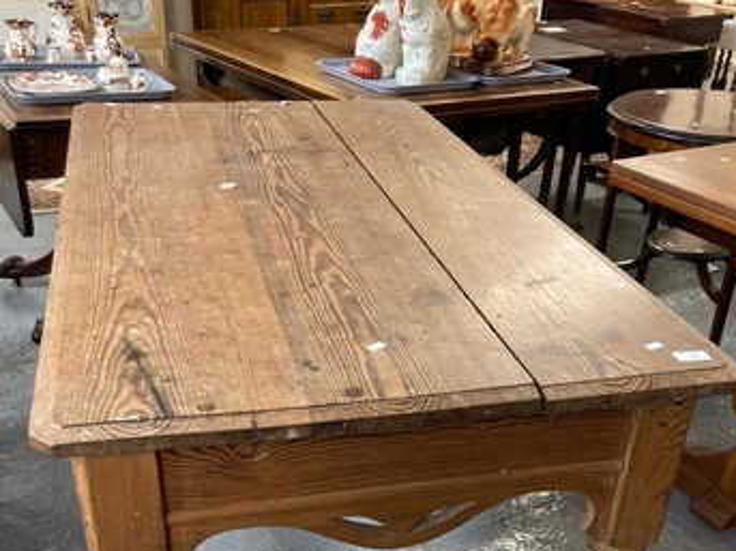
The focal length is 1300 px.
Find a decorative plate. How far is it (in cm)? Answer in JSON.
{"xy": [52, 82], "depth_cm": 319.3}
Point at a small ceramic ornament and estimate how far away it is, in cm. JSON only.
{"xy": [380, 20], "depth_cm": 330.9}
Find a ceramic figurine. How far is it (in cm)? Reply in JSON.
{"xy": [421, 26], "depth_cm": 322.5}
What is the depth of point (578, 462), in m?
1.981
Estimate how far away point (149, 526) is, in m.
1.884
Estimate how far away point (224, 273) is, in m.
2.084
